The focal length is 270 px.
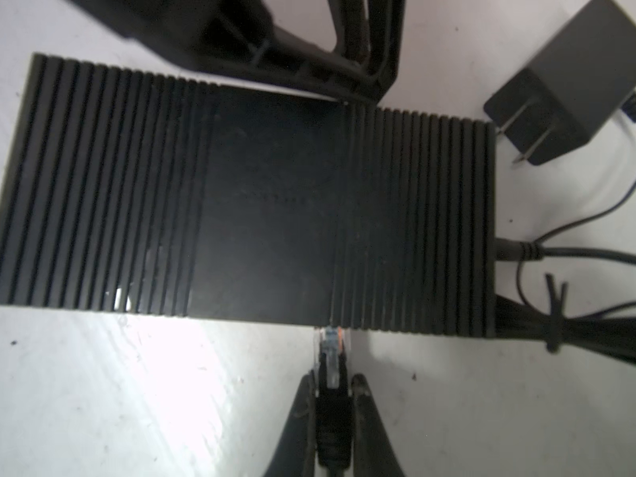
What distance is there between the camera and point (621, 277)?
0.110 m

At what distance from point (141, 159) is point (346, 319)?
73 millimetres

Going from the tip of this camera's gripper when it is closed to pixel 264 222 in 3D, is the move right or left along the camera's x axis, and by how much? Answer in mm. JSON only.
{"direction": "left", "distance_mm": 20}

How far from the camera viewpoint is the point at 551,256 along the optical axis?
0.109 m

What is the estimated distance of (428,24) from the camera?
0.116 metres

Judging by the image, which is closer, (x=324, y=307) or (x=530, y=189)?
(x=324, y=307)

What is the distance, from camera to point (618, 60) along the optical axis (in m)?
0.091

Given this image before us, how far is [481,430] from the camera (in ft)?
0.331

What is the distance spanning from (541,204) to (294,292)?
0.369 ft

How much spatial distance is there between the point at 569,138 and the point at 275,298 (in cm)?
11.4

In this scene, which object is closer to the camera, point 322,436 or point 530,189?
point 322,436

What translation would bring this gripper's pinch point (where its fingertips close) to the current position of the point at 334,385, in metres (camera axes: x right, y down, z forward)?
(0.001, -0.005, -0.008)

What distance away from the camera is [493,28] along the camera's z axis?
4.64 inches

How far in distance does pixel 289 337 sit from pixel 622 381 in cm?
13.9

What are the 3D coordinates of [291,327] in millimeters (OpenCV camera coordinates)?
(-9, 31, 101)

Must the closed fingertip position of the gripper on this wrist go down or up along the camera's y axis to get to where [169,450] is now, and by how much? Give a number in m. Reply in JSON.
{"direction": "down", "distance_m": 0.019}

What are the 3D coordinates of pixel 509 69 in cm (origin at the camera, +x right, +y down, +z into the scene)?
(8.8, -7.3, 11.6)

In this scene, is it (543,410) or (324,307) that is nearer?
(324,307)

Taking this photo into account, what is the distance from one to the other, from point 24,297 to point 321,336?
82 millimetres

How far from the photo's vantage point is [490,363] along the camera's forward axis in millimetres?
104

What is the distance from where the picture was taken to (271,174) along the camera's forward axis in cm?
8.1

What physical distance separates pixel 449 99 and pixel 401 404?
0.119 metres

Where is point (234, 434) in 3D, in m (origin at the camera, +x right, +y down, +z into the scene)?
(-0.029, 0.064, 0.097)

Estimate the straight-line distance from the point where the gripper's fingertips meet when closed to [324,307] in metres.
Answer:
0.035

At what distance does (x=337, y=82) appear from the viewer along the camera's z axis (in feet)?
0.255
